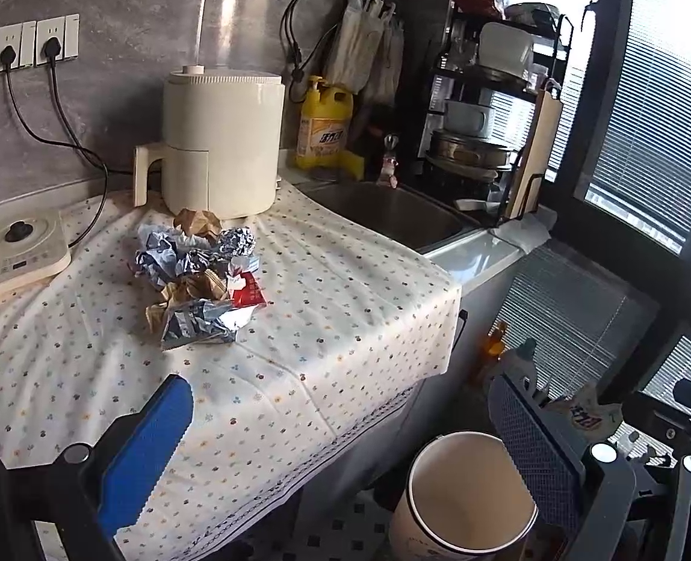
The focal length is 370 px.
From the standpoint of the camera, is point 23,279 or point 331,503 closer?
point 23,279

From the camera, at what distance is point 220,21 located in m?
0.608

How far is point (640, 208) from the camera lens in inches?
27.63

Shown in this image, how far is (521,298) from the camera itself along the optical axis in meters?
1.032

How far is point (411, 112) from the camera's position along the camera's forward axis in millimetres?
945

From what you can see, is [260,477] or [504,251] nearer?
[260,477]

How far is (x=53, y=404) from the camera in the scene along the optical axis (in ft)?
0.871

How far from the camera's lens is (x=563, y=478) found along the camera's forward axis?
6.9 cm

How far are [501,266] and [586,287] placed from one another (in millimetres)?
402

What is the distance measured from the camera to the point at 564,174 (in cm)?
81.6

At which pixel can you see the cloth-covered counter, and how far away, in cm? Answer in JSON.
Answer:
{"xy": [338, 321], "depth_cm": 45.3}

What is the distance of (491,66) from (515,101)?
0.222 metres

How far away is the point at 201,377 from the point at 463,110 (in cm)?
85.1

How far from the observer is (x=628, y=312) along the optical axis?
0.793 meters

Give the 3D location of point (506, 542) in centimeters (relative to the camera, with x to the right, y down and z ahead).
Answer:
(25.7, 41.6, 43.7)

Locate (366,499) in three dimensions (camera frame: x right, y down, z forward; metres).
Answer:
(0.077, 0.754, 1.115)

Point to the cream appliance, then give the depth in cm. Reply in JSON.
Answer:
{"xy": [221, 144], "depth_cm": 53.1}

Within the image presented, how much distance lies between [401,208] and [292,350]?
2.023 ft

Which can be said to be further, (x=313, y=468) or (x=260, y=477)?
(x=313, y=468)
